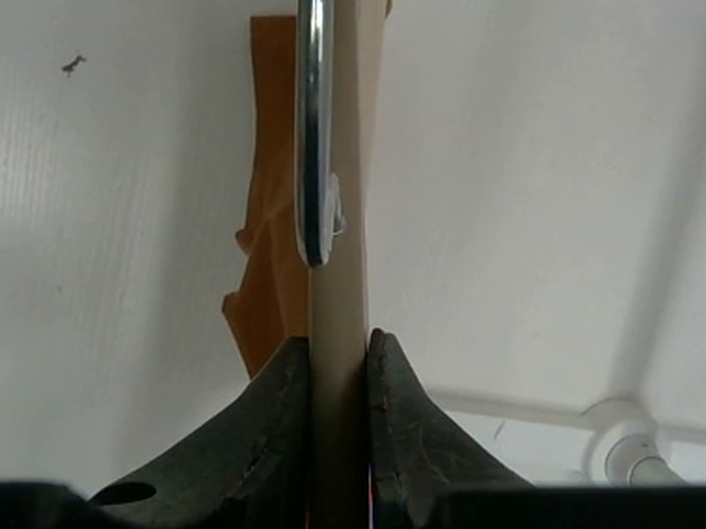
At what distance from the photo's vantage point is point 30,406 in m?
0.404

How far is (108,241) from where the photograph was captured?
386 millimetres

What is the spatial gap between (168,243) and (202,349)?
6.3cm

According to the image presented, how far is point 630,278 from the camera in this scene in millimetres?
441

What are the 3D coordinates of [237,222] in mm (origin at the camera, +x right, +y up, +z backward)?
(-61, 22, -394)

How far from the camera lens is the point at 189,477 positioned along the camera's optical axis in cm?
7.9

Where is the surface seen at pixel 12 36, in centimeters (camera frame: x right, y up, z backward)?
(-16.3, 10.9, -35.2)

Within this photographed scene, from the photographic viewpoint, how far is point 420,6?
0.378m

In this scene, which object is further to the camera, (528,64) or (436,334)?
(436,334)

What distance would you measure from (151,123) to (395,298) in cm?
16.2

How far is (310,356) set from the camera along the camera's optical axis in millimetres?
130

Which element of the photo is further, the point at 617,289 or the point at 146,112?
the point at 617,289

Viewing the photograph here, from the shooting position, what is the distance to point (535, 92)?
40.0cm

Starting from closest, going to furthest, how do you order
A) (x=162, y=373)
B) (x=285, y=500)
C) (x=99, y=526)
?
(x=99, y=526) → (x=285, y=500) → (x=162, y=373)

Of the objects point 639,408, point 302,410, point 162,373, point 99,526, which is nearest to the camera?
point 99,526

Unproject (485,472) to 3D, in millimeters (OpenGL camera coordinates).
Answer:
(14, -22, -80)

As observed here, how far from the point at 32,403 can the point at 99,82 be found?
0.177 m

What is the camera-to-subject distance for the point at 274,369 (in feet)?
0.393

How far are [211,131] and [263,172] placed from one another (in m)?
0.034

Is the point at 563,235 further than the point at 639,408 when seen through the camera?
No

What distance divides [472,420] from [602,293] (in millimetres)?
110

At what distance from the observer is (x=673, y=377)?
1.530ft

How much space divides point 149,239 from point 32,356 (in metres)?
0.090
